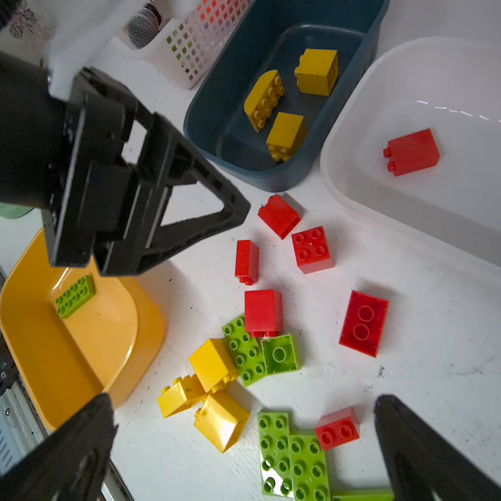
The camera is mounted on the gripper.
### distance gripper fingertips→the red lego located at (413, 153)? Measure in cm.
approx. 29.3 centimetres

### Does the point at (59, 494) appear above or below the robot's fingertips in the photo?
below

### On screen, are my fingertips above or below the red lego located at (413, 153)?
below

